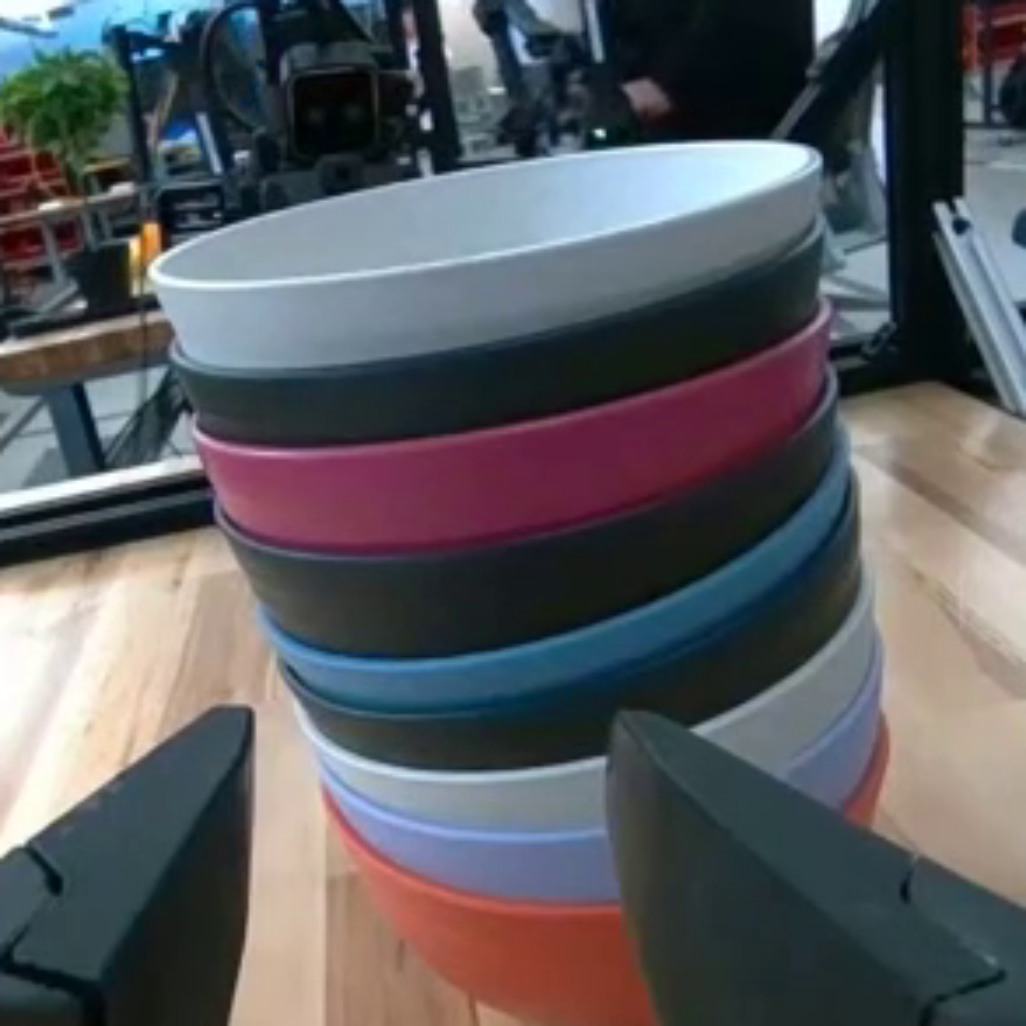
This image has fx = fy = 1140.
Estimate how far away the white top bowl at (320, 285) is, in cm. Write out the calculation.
Real size ≈ 12.8 cm
Opposite edges: (165, 312), (817, 196)
Size in the image = √((817 − 165)² + (312 − 196)²) = 662 px
Depth = focal length × real size ÷ size in the image = 1140 × 12.8 ÷ 662 = 22.0 cm
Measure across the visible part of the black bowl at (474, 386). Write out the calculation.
Real size ≈ 12.5 cm
Opposite edges: (197, 411), (817, 298)
Size in the image = √((817 − 197)² + (411 − 298)²) = 630 px
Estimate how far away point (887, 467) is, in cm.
62.5
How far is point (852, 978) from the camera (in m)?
0.06
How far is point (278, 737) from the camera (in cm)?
49.2
